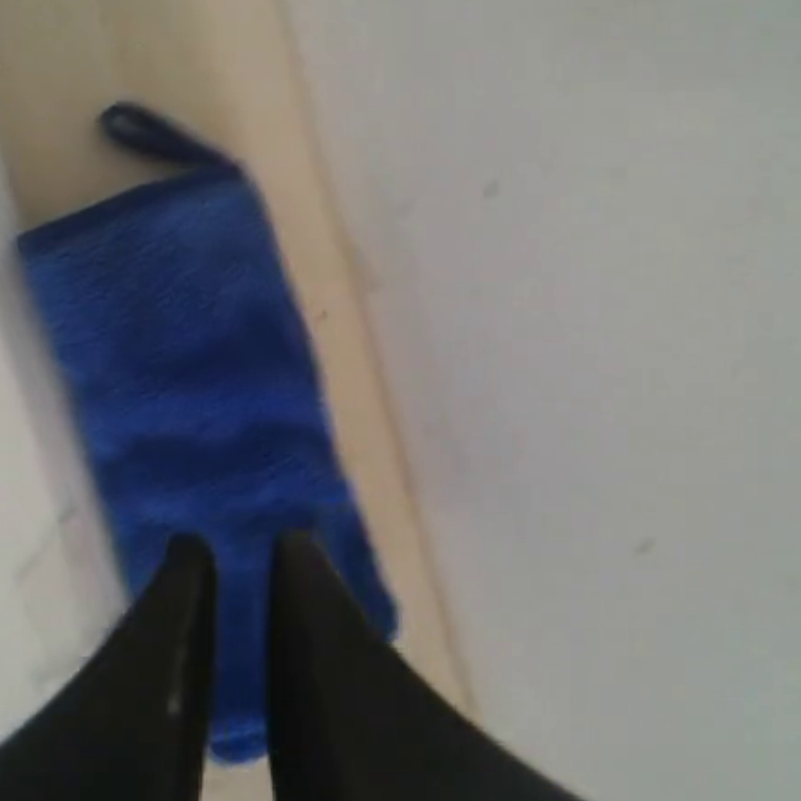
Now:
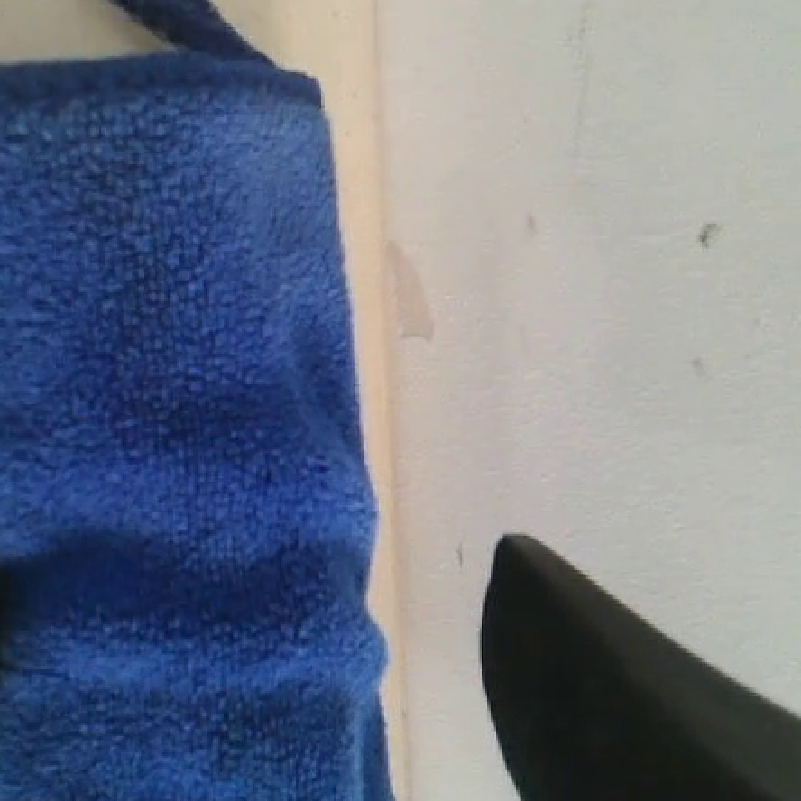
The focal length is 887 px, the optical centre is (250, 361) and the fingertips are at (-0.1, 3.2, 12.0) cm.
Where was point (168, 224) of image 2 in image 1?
[146, 273]
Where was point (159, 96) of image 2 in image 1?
[127, 215]
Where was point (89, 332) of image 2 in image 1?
[118, 337]
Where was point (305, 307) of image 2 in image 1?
[244, 294]
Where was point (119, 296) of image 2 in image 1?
[129, 315]
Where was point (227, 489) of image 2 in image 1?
[210, 401]
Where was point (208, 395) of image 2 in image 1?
[186, 354]
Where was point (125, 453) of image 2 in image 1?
[149, 394]
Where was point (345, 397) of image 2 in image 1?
[284, 338]
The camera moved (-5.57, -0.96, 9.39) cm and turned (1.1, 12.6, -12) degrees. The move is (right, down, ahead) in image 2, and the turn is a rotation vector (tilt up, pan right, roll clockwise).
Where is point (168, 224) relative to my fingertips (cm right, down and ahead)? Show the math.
Match in image 1: (146, 273)
Lens distortion: small
Corrected for the turn = (146, 273) rotated by (-1.1, -12.6, 12) degrees = (-38, 244)
Disparity in x = -38 - 168 = -206 px
Pixels from centre = -38 - 250 = -288 px
Depth = (focal length * move right - pixels from centre * move ahead) / disparity = (887 * (-5.57) - (-288) * 9.39) / (-206) = (-4940.59 - (-2704.32)) / (-206) = -2236.27 / (-206) = 10.9 cm
Right of the camera = (x - centre x) * depth / focal length = (168 - 250) * 10.9 / 887 = -1.0 cm
Down from the camera = (y - centre y) * depth / focal length = (224 - 361) * 10.9 / 887 = -1.7 cm
From the fingertips = (right, down, depth) - fingertips = (-1.0, -1.7, 10.9) - (-0.1, 3.2, 12.0) = (-0.9, -4.9, -1.1) cm
Between the fingers? no
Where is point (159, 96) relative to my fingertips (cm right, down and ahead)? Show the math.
Match in image 1: (127, 215)
Lens distortion: small
Corrected for the turn = (127, 215) rotated by (-1.1, -12.6, 12) degrees = (-45, 181)
Disparity in x = -45 - 159 = -204 px
Pixels from centre = -45 - 250 = -295 px
Depth = (focal length * move right - pixels from centre * move ahead) / disparity = (887 * (-5.57) - (-295) * 9.39) / (-204) = (-4940.59 - (-2770.05)) / (-204) = -2170.54 / (-204) = 10.6 cm
Right of the camera = (x - centre x) * depth / focal length = (159 - 250) * 10.6 / 887 = -1.1 cm
Down from the camera = (y - centre y) * depth / focal length = (96 - 361) * 10.6 / 887 = -3.2 cm
From the fingertips = (right, down, depth) - fingertips = (-1.1, -3.2, 10.6) - (-0.1, 3.2, 12.0) = (-1.0, -6.4, -1.4) cm
Between the fingers? no
